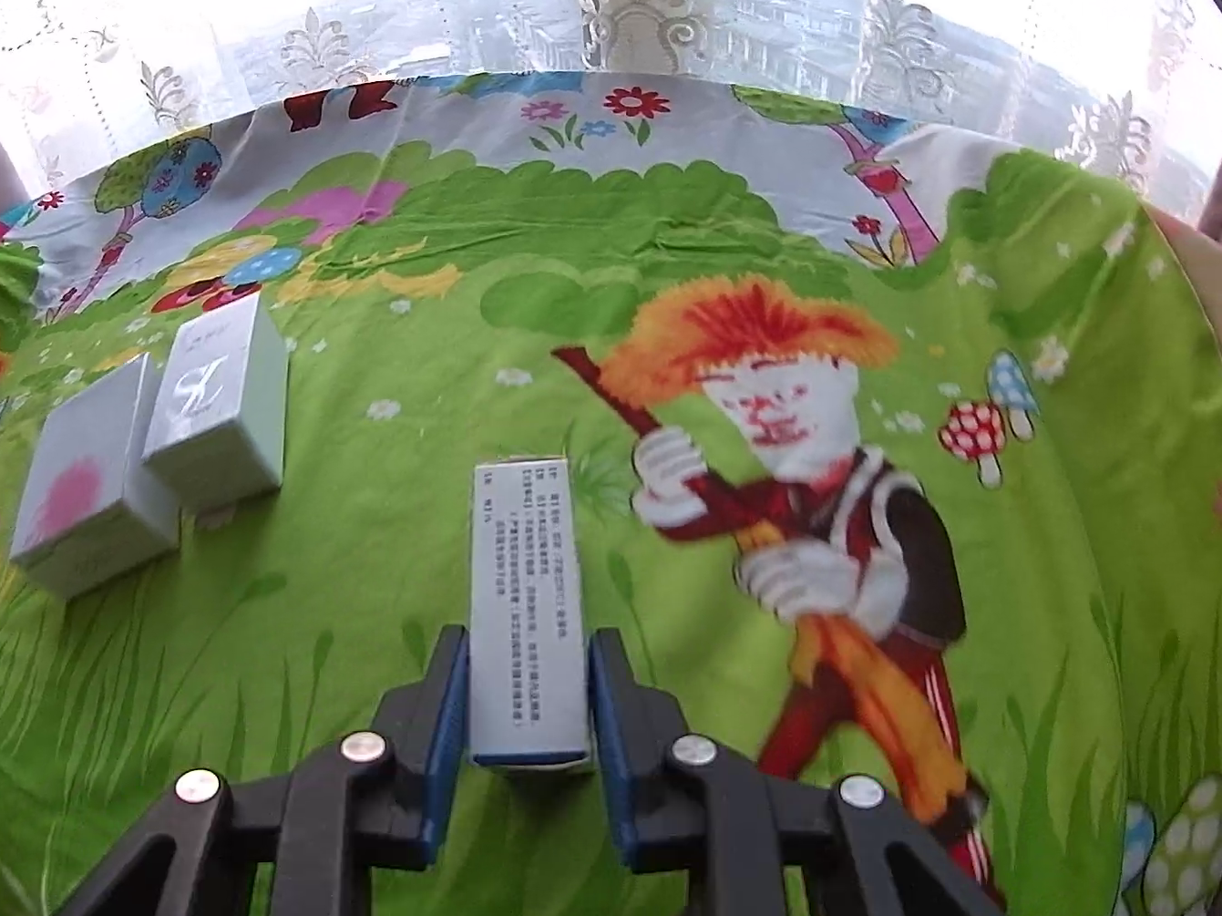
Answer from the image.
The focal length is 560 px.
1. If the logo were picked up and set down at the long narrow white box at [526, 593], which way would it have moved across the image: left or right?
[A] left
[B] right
B
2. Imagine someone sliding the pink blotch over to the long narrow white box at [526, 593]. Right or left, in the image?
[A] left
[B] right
B
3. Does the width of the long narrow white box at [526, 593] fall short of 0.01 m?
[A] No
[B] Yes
A
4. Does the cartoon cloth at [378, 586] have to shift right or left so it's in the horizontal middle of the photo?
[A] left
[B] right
B
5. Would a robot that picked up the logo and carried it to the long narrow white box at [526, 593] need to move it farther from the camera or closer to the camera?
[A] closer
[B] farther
A
